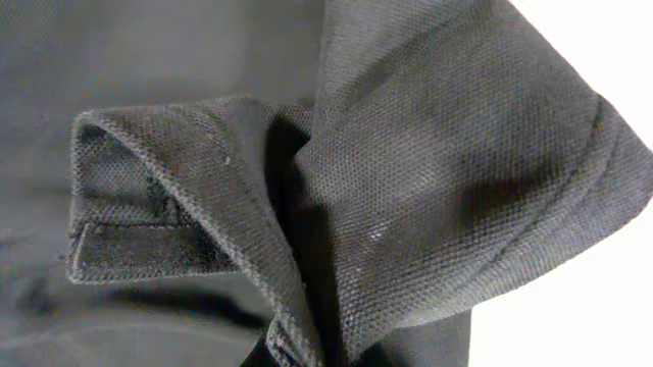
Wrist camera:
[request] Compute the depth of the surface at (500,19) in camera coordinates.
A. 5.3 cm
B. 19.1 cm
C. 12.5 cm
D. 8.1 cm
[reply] D
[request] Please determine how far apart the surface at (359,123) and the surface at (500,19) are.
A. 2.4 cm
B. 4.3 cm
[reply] B
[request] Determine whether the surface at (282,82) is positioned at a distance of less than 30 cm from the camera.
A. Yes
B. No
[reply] A
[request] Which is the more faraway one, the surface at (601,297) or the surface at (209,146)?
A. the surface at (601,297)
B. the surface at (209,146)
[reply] A
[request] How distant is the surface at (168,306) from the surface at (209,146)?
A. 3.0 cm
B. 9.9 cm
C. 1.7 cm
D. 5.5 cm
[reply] B
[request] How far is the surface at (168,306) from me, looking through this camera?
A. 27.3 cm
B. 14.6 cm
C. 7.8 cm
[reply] B
